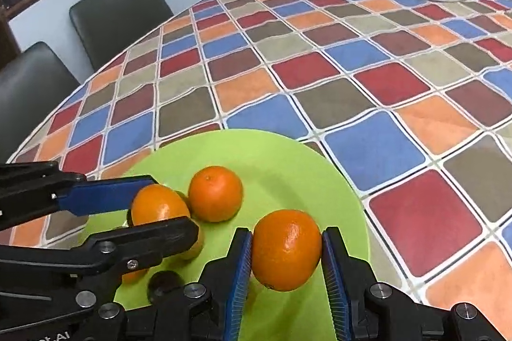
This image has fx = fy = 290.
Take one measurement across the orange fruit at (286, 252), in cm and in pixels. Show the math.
Real span ~ 3.4 cm
Edges: (286, 209), (286, 291)
Apparent span = 291 - 209 = 82 px
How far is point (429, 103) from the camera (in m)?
0.270
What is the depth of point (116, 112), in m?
0.357
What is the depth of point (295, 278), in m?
0.107
